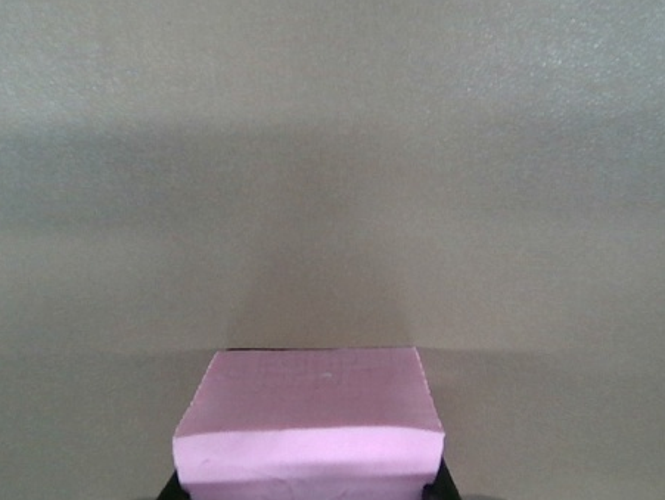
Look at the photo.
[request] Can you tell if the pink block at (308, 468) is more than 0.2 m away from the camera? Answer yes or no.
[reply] No.
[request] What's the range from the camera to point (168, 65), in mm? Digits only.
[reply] 166
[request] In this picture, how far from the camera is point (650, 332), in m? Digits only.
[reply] 0.174
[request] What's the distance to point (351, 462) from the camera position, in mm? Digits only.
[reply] 127
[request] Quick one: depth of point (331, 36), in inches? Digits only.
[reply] 6.4
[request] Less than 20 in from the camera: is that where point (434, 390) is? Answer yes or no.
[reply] Yes.
